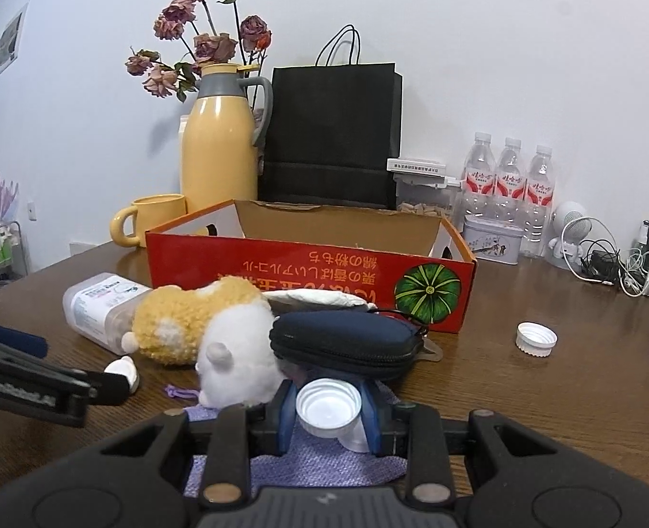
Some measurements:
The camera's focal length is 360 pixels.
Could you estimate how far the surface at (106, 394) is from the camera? 15.2 centimetres
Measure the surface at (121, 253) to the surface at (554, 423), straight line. 59.5 centimetres
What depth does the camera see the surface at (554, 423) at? 18.9 centimetres
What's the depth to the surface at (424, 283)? 29.7 centimetres
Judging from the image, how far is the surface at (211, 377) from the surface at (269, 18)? 82.9 centimetres
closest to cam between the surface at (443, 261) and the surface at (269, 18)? the surface at (443, 261)
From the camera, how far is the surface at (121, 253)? 50.8 centimetres
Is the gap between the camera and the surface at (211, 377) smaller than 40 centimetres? yep
